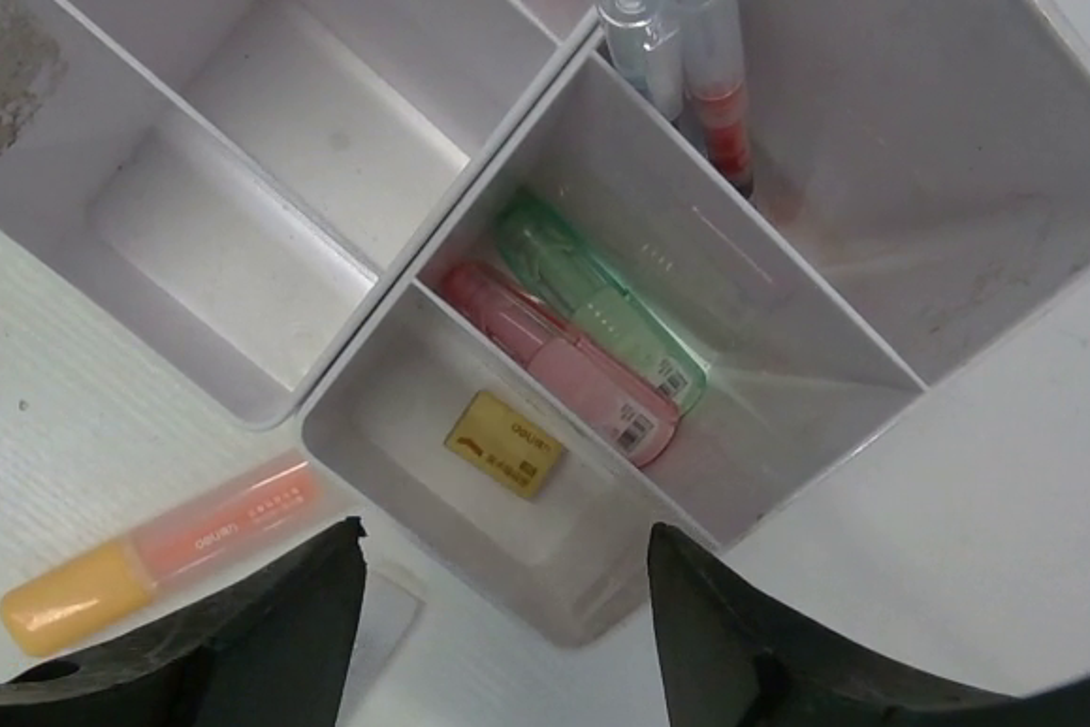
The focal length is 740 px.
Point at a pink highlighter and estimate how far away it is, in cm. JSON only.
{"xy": [588, 381], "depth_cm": 22.9}
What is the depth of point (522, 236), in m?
0.23
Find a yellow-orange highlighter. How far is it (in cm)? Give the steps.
Location: (174, 550)
Edges: (146, 523), (179, 589)
Size in the image = sqrt((179 - 146)^2 + (589 - 523)^2) = 74 px
Physical size: about 2.3 cm
Distance = focal length * physical size / size in the image = 740 * 2.3 / 74 = 23.0 cm
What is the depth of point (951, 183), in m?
0.16
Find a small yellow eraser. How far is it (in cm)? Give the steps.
Location: (492, 437)
Edges: (461, 416), (547, 474)
Size in the image = sqrt((547 - 461)^2 + (474 - 416)^2) = 104 px
Physical size: about 3.3 cm
Distance = focal length * physical size / size in the image = 740 * 3.3 / 104 = 23.5 cm
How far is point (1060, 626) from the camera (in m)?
0.29
